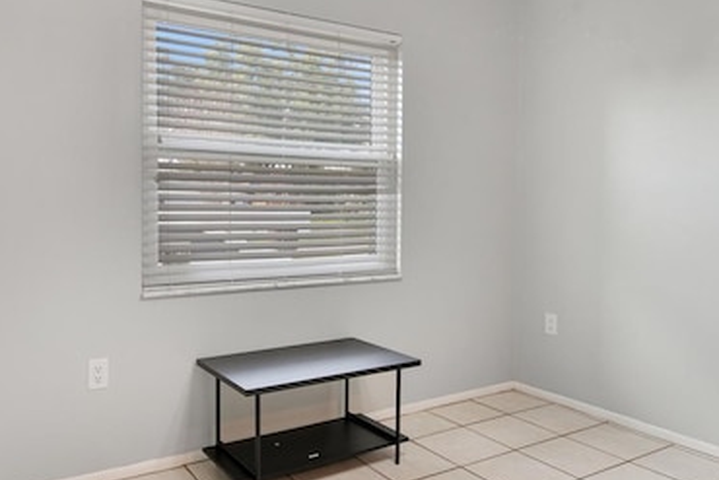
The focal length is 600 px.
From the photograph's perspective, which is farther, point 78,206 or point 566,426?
point 566,426

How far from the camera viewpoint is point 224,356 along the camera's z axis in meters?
2.67

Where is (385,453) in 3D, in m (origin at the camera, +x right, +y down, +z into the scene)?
(0.12, 0.98, 2.83)

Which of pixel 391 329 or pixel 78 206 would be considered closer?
pixel 78 206

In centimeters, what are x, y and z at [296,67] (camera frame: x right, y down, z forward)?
(-31, -83, 284)

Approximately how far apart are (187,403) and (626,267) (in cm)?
229

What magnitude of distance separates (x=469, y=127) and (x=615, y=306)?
1.25 m

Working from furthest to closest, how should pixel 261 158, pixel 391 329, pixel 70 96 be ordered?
pixel 391 329 → pixel 261 158 → pixel 70 96

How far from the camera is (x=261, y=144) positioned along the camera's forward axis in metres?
2.74

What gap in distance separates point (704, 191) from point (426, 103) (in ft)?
4.58

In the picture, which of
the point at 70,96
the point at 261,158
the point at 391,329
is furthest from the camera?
the point at 391,329

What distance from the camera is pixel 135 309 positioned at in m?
2.45

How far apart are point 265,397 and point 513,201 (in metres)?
1.94

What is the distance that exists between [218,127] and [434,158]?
126 cm

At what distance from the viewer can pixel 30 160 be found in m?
2.19

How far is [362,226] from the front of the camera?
3140mm

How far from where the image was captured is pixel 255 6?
2676 millimetres

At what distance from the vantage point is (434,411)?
11.1 ft

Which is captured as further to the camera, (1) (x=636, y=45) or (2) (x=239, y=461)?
(1) (x=636, y=45)

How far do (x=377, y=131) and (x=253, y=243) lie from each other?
3.01 ft

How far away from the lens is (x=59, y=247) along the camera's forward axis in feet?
7.43

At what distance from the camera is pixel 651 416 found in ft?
10.3

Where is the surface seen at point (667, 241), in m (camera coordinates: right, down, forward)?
(1.50, 0.01, 3.04)
